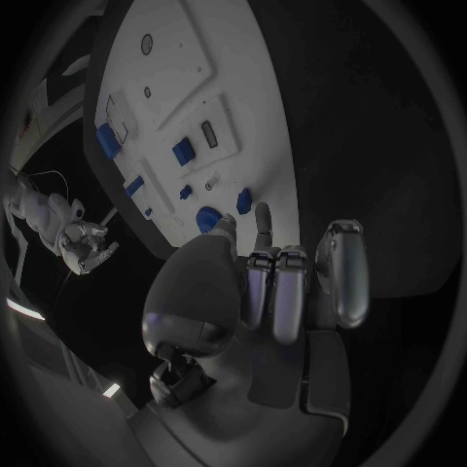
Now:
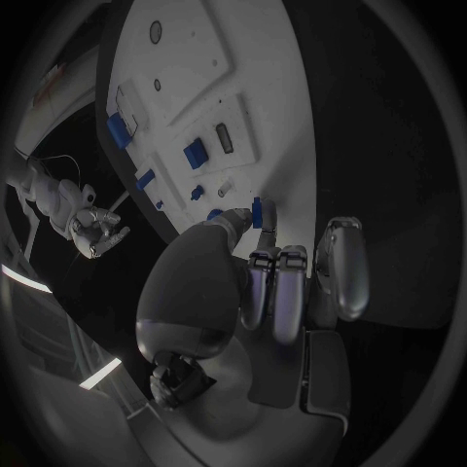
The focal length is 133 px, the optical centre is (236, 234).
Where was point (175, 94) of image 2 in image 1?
[164, 100]
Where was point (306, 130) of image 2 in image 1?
[279, 118]
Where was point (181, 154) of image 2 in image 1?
[170, 153]
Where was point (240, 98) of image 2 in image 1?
[222, 98]
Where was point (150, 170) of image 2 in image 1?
[138, 177]
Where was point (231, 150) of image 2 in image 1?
[215, 144]
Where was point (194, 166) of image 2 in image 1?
[182, 163]
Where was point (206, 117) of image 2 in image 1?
[193, 117]
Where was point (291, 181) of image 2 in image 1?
[270, 165]
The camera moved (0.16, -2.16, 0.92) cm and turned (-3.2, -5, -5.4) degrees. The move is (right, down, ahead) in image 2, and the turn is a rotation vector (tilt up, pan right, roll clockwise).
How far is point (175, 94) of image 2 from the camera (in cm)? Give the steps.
Same point in image 1: (164, 100)
Lens distortion: too large to triangulate
Depth ~ 10.0 cm
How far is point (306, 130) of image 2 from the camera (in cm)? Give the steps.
Same point in image 1: (279, 118)
Lens distortion: too large to triangulate
Depth ~ 8.1 cm
